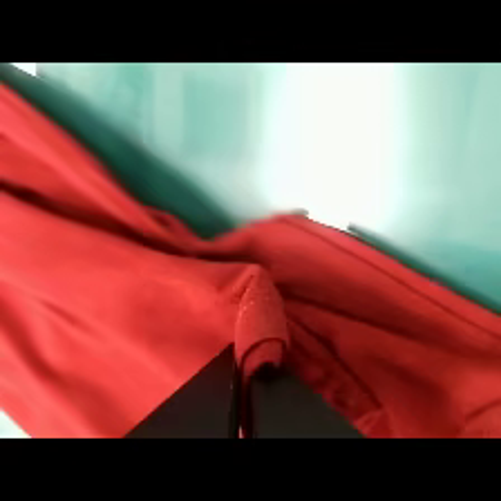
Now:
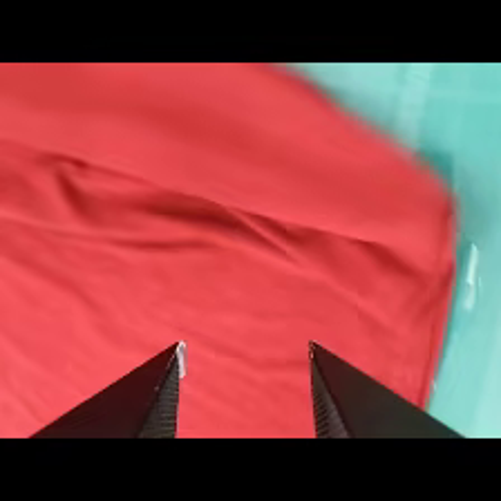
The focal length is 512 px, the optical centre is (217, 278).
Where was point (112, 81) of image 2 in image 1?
out of view
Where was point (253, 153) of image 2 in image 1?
out of view
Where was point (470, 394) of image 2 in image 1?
out of view
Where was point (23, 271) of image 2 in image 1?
out of view
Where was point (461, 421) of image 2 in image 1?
out of view
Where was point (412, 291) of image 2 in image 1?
out of view
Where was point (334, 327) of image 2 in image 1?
out of view
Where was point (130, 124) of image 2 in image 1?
out of view
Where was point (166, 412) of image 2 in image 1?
on the gripper
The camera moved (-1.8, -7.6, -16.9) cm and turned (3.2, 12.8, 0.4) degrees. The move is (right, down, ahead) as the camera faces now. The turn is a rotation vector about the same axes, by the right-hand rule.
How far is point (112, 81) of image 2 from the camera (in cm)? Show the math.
In image 1: out of view, so can't triangulate
Estimated depth ≈ 31.9 cm
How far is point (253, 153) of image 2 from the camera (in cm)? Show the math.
In image 1: out of view, so can't triangulate
Estimated depth ≈ 30.7 cm
